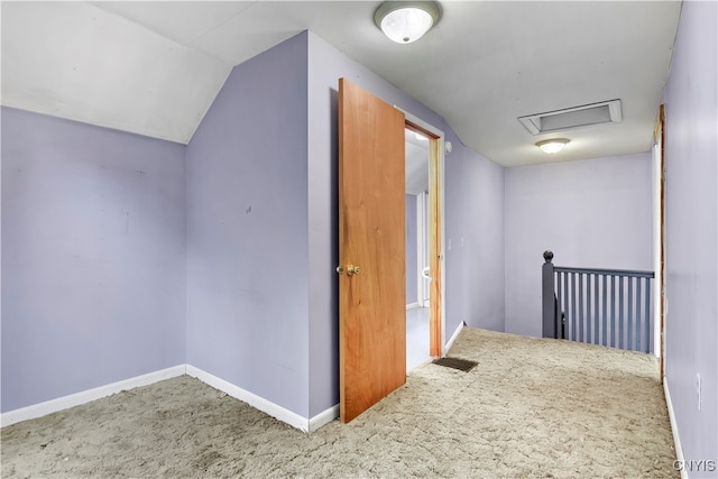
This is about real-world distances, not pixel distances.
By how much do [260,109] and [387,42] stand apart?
0.89m

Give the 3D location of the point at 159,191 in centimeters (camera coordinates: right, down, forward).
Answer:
(-153, -37, 280)

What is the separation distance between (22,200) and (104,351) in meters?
1.09

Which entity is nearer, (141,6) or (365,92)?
(141,6)

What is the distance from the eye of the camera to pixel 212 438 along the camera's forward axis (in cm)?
200

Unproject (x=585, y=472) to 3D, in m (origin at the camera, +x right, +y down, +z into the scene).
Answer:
(1.05, 1.09, 1.69)

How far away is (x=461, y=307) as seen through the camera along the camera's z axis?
4121 mm

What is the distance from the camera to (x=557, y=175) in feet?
17.9

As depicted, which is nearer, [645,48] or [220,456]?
[220,456]

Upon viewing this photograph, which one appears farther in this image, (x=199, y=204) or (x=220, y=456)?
(x=199, y=204)

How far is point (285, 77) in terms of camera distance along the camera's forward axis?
2174mm

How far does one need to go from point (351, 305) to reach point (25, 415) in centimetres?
204

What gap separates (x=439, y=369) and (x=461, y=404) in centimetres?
63

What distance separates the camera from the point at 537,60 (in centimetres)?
236

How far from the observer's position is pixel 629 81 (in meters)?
2.64

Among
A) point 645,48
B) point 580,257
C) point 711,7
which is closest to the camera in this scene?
point 711,7

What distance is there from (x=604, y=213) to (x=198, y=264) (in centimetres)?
528

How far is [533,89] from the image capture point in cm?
282

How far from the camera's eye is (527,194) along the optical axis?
5.69 m

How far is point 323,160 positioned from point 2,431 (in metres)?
2.37

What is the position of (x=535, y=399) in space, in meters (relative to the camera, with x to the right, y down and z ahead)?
(1.18, 1.07, 2.43)

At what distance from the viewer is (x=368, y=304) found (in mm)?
2334

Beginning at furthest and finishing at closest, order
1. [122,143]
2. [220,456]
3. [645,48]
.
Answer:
[122,143], [645,48], [220,456]
